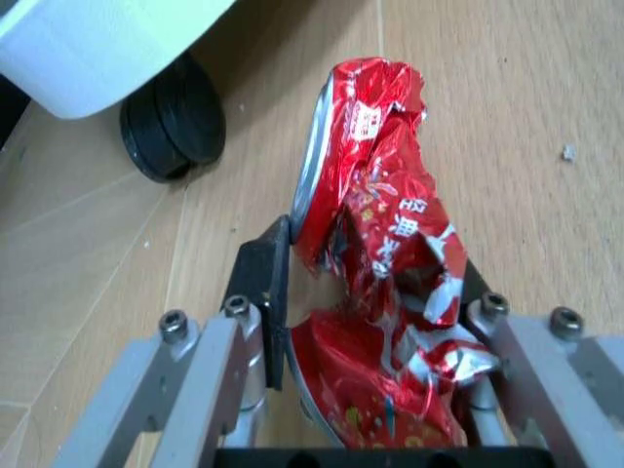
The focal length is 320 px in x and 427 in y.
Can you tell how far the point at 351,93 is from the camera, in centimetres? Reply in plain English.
Roughly 11.1 cm from the viewpoint.

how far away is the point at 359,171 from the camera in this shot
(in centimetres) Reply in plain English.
Around 11.1 cm.

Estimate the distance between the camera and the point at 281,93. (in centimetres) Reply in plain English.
21.1 cm from the camera.

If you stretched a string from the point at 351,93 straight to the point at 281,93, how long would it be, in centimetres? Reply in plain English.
Estimated: 11.2 cm.

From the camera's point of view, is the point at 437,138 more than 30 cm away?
no

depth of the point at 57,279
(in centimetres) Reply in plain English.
It's 29.3 cm away.

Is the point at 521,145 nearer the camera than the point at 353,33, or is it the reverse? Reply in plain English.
The point at 521,145 is closest.

